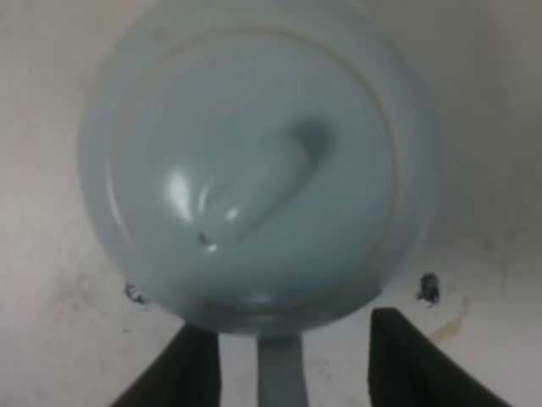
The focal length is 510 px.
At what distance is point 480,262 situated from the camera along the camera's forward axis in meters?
0.171

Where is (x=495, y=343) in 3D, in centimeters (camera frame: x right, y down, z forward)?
(7.7, 4.8, 17.9)

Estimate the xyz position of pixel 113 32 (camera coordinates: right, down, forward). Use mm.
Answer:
(-49, -52, 158)

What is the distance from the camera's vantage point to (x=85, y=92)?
0.159m

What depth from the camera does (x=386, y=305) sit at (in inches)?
6.68

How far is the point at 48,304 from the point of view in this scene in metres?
0.172

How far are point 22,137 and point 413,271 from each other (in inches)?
5.20

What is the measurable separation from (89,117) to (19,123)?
0.028m

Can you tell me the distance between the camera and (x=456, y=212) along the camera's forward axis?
168mm

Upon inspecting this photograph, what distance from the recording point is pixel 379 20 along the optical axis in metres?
0.153

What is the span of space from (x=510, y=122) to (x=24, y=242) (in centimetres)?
15.9

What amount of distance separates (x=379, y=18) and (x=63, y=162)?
4.22 inches

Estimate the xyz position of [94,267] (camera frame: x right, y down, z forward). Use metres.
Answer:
(-0.058, 0.020, 0.169)

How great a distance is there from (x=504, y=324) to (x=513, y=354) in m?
0.012

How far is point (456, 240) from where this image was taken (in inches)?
6.67

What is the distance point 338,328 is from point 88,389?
9.0 centimetres

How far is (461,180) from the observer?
0.545 ft

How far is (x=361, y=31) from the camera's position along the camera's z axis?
0.145 m
